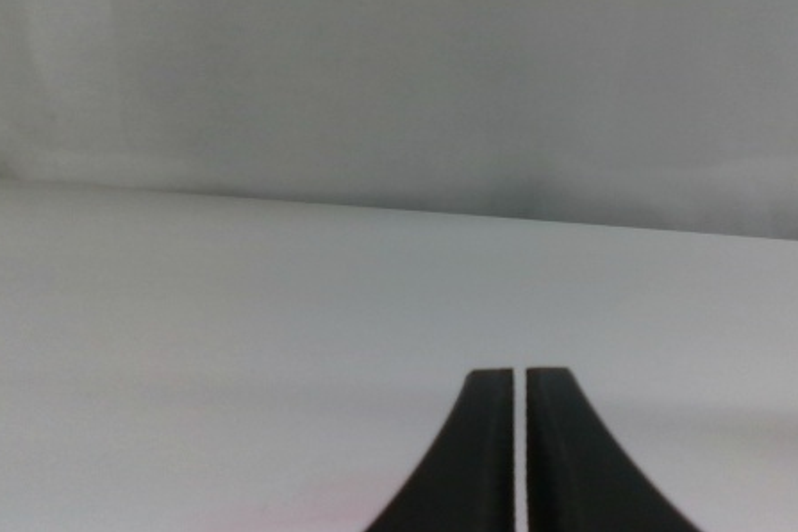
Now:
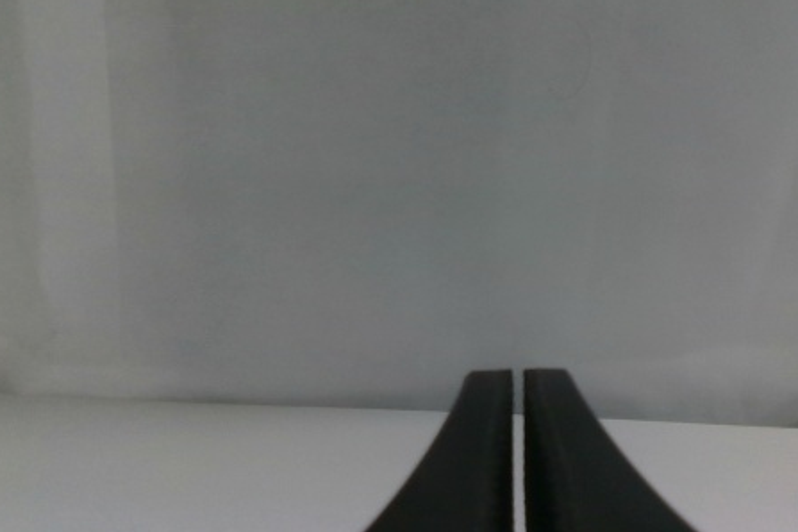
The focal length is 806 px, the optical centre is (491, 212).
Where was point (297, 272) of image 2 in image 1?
[306, 60]
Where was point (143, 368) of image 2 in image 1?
[149, 158]
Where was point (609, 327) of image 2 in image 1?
[640, 133]
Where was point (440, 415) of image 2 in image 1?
[457, 217]
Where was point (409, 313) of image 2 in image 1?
[427, 110]
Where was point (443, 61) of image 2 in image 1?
out of view
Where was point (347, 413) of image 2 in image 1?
[361, 211]
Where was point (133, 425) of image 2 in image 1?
[140, 214]
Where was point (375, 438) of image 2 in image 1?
[391, 236]
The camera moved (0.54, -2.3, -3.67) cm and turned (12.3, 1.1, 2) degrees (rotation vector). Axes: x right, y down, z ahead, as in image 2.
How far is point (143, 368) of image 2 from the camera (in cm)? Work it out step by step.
Same point in image 1: (149, 158)
Lens distortion: small
With the camera's turn undone = (149, 158) rotated by (-12.3, -1.1, -2) degrees = (128, 345)
Shift in y = 345 - 368 = -23 px
Pixels from centre = 345 - 212 = 133 px
Depth = (focal length * move down - pixels from centre * move ahead) / shift = (806 * (-2.3) - 133 * (-3.67)) / (-23) = (-1853.8 - (-488.11)) / (-23) = -1365.69 / (-23) = 59.4 cm
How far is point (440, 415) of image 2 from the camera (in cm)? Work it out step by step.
Same point in image 1: (457, 217)
Lens distortion: small
With the camera's turn undone = (457, 217) rotated by (-12.3, -1.1, -2) degrees = (444, 395)
Shift in y = 395 - 415 = -20 px
Pixels from centre = 395 - 212 = 183 px
Depth = (focal length * move down - pixels from centre * move ahead) / shift = (806 * (-2.3) - 183 * (-3.67)) / (-20) = (-1853.8 - (-671.61)) / (-20) = -1182.19 / (-20) = 59.1 cm
